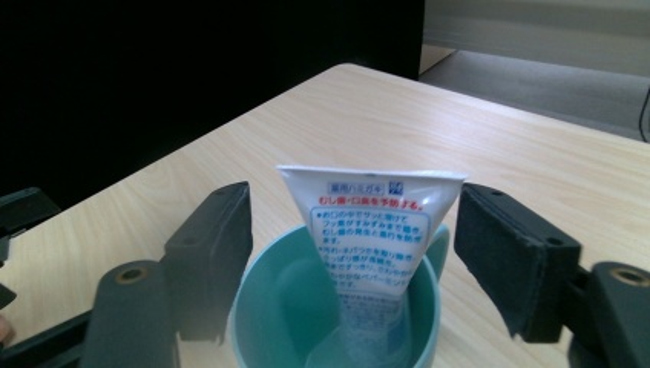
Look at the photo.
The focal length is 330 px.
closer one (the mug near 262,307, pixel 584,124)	the mug near 262,307
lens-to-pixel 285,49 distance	84.2 centimetres
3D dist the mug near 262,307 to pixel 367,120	30.3 centimetres
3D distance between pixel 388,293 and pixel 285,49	82.5 centimetres
